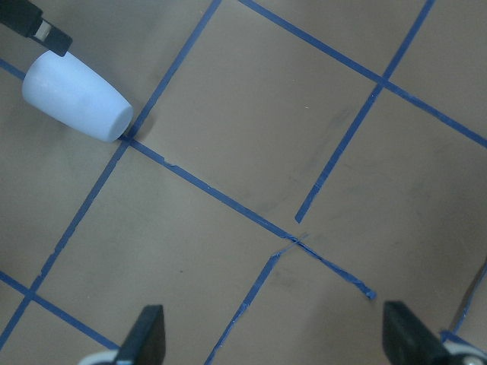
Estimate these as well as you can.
what's the side-to-side gap from the fingers to the cup at x=62, y=87
Answer in cm. Answer in a sentence. Answer: Measured left/right from the fingertips, the cup at x=62, y=87 sits 21.9 cm to the left.
What is the up/down distance the TCP must travel in the tool frame to align with the cup at x=62, y=87 in cm? Answer in a sentence. Answer: In the gripper's frame, the cup at x=62, y=87's up/down displacement from the approach line is 14.1 cm up.
Along the gripper's forward direction, how far do the fingertips have left to the cup at x=62, y=87 in cm? Answer in a sentence. Answer: Measured along the approach axis, the fingertips are short of the cup at x=62, y=87 by 24.9 cm.
